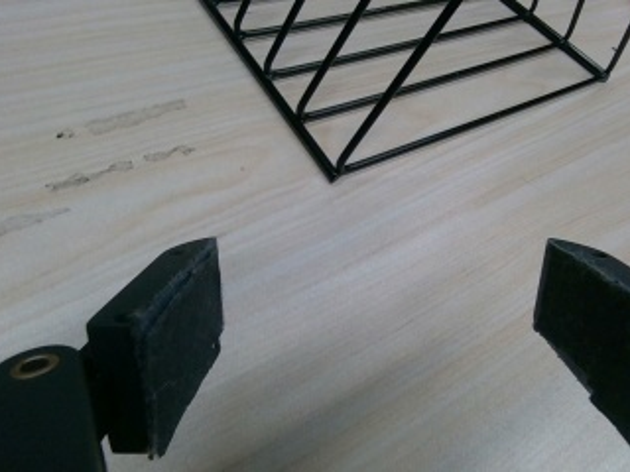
Which is nearer to the camera, would you say: the point at (335,199) or the point at (231,356)? Answer in a sentence. Weighing the point at (335,199) against the point at (231,356) for camera distance, the nearer is the point at (231,356).
Is it the case that the point at (579,38) is closer to the camera than the point at (60,93)? No.
Need depth of the point at (552,154) from the camera. Answer in a sentence. Along the camera's viewing axis, the point at (552,154) is 200 mm out.
Check which of the point at (172,323) and the point at (26,325) is farther from the camera. Answer in a sentence. Given the point at (172,323) and the point at (26,325), the farther one from the lens is the point at (26,325).
